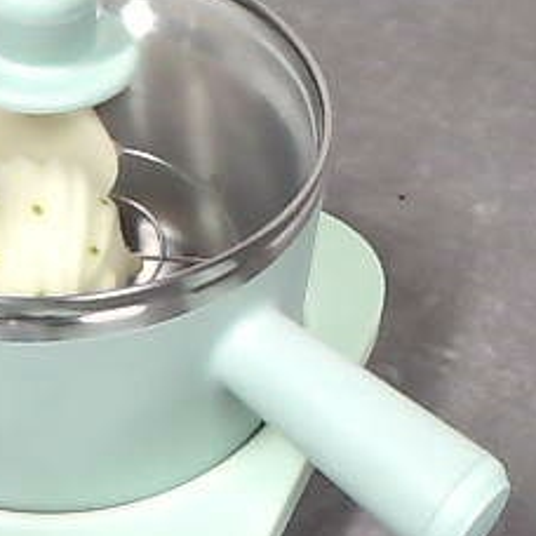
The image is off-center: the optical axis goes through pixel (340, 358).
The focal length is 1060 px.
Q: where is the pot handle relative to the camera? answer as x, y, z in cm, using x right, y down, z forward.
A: 1.5, 2.5, 25.8
